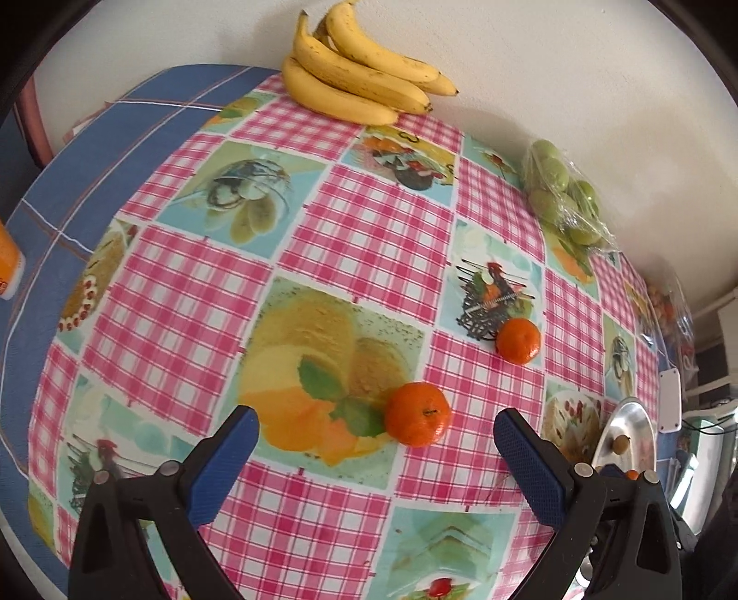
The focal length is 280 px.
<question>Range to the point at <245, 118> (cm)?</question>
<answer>23.0 centimetres</answer>
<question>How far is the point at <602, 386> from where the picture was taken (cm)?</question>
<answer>25.2 centimetres</answer>
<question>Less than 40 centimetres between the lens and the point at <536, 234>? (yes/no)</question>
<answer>yes</answer>
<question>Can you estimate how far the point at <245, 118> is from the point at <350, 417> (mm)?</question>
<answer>322 millimetres</answer>
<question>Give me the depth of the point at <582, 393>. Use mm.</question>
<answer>237 millimetres</answer>
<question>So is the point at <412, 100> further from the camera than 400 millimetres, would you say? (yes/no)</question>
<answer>no</answer>
